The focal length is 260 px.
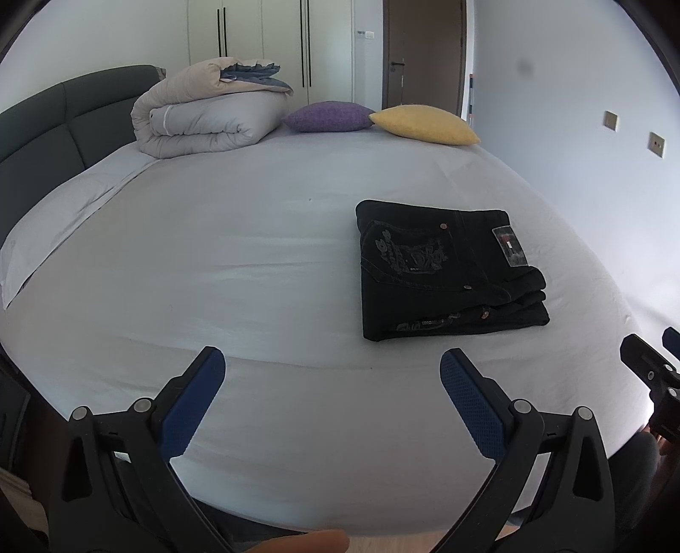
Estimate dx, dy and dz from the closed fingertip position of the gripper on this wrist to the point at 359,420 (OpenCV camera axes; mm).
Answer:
(23, 91, 70)

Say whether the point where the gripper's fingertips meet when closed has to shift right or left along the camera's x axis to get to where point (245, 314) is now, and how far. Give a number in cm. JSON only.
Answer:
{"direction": "left", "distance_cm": 10.1}

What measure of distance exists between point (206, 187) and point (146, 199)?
0.22m

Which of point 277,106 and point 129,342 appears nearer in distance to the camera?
point 129,342

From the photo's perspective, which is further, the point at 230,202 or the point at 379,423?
the point at 230,202

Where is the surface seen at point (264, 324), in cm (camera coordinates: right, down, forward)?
(-7.5, 5.5, 27.5)

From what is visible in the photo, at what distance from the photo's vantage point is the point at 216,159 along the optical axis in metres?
0.77

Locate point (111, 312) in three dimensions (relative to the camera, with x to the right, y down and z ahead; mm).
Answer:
(-339, 58, 290)

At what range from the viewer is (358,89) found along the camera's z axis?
2.28 meters

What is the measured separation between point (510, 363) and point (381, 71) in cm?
326.9

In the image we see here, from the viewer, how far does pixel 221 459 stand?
16.9 cm

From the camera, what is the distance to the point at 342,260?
35.5cm

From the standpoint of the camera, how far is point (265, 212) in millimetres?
456

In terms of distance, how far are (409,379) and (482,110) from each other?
3254 millimetres

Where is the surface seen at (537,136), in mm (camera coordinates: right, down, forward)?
(1618, -1088, 1382)

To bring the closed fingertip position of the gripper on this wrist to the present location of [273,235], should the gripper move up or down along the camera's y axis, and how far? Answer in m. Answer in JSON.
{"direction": "up", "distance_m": 0.096}

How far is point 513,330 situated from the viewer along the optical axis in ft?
0.88

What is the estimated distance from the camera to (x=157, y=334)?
0.26 metres

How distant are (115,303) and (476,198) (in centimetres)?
69.8

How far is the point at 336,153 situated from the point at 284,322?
1.964 ft

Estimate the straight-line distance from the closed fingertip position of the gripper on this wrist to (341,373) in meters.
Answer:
0.12

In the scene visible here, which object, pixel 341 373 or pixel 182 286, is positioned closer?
pixel 341 373

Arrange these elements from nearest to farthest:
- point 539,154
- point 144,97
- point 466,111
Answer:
point 144,97 < point 539,154 < point 466,111

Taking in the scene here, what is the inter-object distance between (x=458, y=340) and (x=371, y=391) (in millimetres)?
118

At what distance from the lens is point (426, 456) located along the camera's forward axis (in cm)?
17.1

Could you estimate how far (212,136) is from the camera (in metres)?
0.81

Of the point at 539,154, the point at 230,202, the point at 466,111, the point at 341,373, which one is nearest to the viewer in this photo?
the point at 341,373
